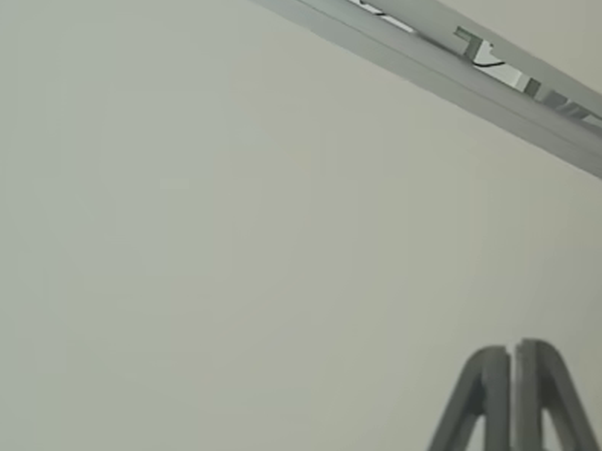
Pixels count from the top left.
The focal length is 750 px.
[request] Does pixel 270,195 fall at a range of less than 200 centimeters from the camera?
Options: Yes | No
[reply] Yes
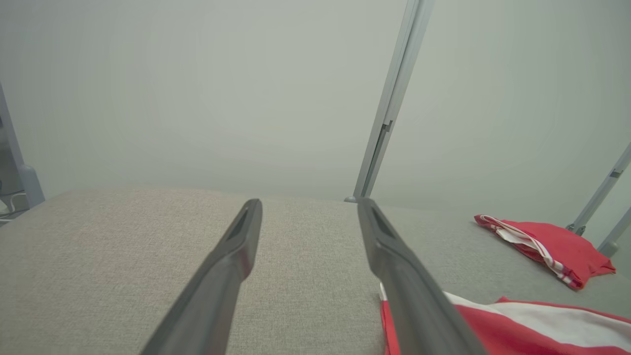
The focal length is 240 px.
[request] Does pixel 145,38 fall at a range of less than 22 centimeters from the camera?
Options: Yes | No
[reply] No
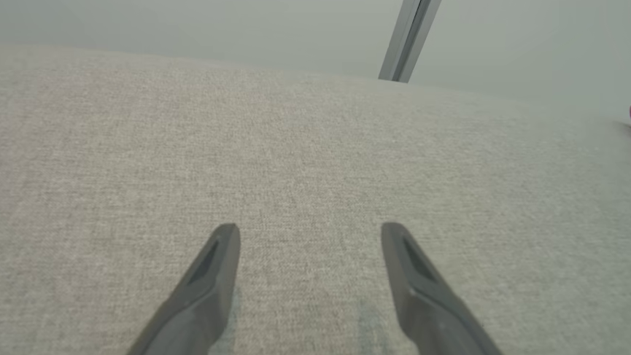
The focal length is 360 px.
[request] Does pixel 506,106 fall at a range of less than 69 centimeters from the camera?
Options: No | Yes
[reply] Yes
